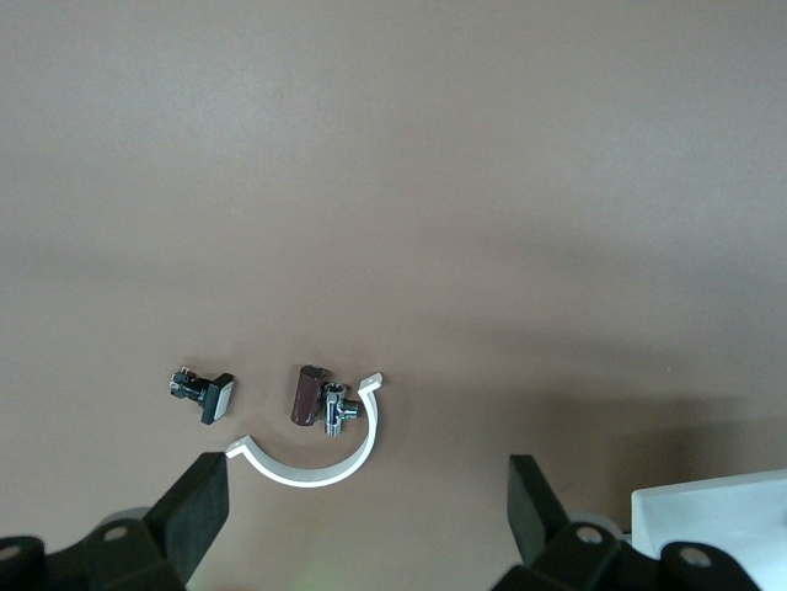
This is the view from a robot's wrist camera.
Measured against the claw, the metal screw at 692,554 lies right.
From the lens, the metal screw at 692,554 is about 0.097 meters away.
